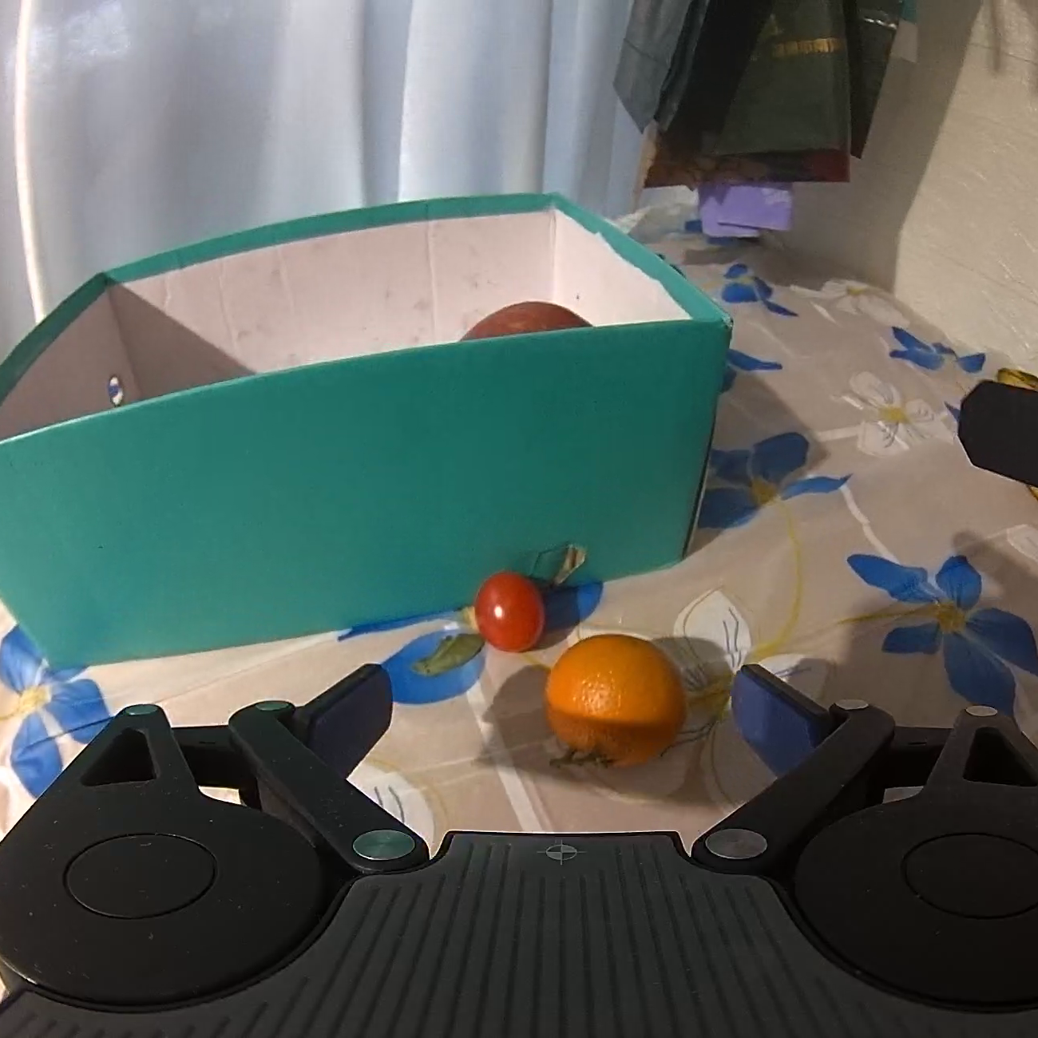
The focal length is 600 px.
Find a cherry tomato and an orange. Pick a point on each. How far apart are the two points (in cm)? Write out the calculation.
Cherry tomato: pixel (509, 612), depth ≈ 20.0 cm
Orange: pixel (615, 699), depth ≈ 15.8 cm
Difference across the image ≈ 3.7 cm
Depth difference = 20.0 - 15.8 = 4.2 cm
Total distance = sqrt(difference across the image^2 + depth difference^2) = sqrt(3.7^2 + 4.2^2) = 5.6 cm
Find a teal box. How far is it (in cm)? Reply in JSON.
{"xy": [332, 487], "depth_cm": 16.8}
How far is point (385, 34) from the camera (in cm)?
36.3
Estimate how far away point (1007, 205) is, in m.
0.367
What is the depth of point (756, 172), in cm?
39.8
